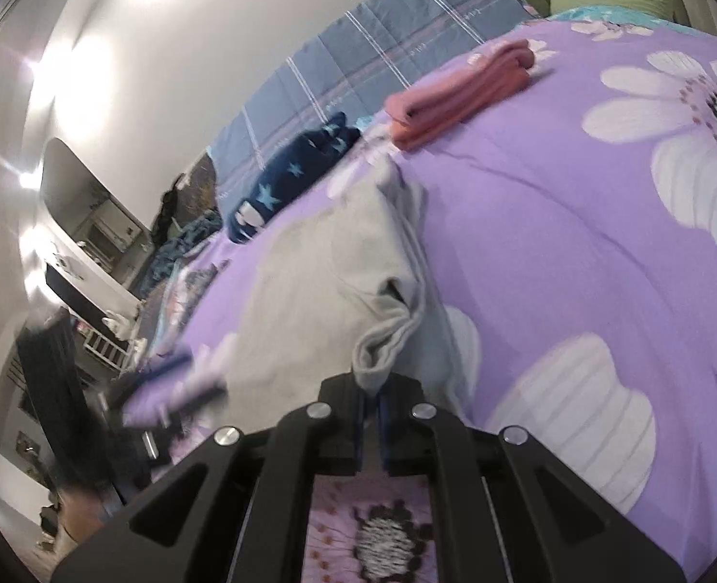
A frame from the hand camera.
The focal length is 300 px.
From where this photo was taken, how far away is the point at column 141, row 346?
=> The point at column 141, row 346 sits about 91 centimetres away.
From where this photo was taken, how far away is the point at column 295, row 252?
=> The point at column 295, row 252 sits about 32 centimetres away.
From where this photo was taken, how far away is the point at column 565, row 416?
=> The point at column 565, row 416 sits about 9 centimetres away.
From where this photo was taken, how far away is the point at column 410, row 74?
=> The point at column 410, row 74 sits about 79 centimetres away.
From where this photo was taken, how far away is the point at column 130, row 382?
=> The point at column 130, row 382 sits about 18 centimetres away.
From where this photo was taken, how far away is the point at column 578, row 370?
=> The point at column 578, row 370 sits about 9 centimetres away.
